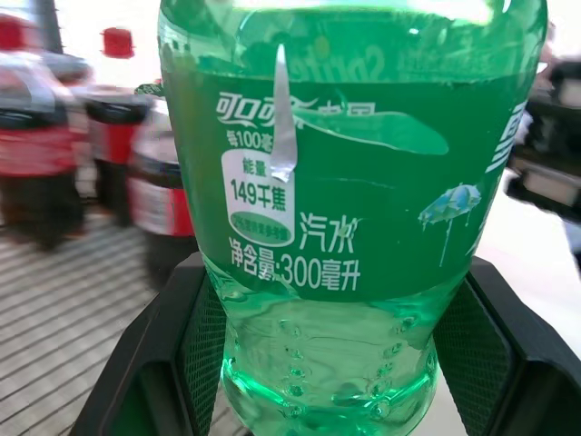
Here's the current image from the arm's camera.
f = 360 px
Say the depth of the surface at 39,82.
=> The z-distance from the camera to the surface at 39,82 is 0.230 m.
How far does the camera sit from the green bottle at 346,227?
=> The camera sees the green bottle at 346,227 at a depth of 0.054 m.
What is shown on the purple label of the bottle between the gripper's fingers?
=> The label on that bottle is green rather than purple, and it shows white Chinese text and numbers.
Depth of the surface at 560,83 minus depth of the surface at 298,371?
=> From the camera, the surface at 560,83 is more distant than the surface at 298,371 by 0.061 m.
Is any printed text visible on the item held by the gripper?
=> Yes, there is.
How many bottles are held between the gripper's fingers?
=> There is one bottle held between the gripper's fingers.
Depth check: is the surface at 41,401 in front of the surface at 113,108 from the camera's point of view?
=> Yes.
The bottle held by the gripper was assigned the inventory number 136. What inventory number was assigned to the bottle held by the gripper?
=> Inventory number 136.
